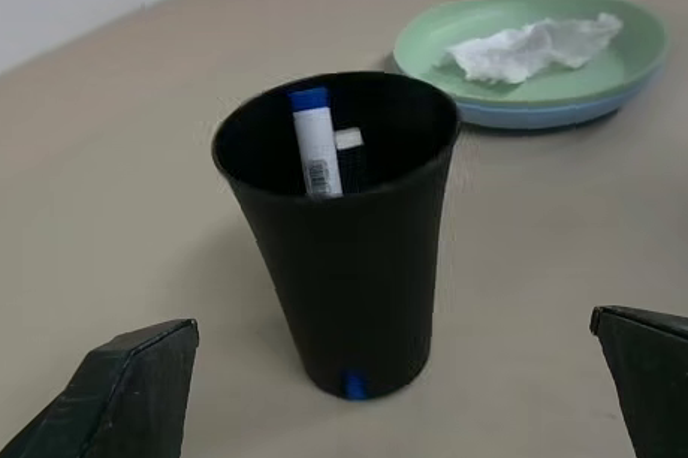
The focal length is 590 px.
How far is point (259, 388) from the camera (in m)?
0.251
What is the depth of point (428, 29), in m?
0.451
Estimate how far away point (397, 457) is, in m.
0.220
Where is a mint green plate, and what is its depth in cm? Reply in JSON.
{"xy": [633, 56], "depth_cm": 39.6}
